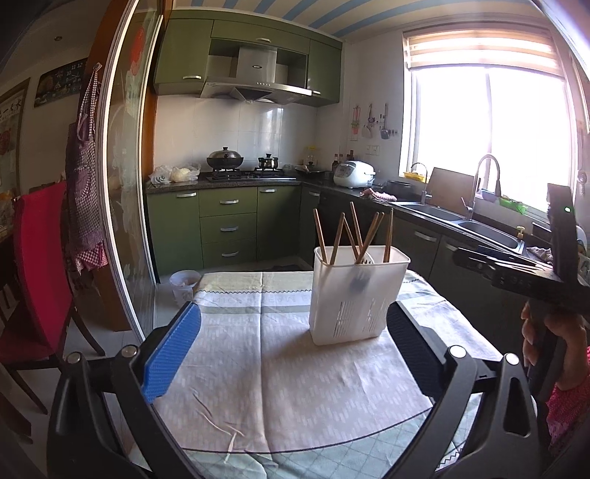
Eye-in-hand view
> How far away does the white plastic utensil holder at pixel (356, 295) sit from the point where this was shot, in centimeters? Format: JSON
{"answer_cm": 31.7}
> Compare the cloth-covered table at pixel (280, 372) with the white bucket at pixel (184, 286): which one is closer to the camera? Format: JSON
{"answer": "cloth-covered table"}
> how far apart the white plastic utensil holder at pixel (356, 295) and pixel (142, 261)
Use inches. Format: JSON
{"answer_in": 54.0}
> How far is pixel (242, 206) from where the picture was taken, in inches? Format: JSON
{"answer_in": 69.3}
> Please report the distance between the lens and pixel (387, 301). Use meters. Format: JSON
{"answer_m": 0.336}
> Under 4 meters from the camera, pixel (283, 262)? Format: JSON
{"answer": true}
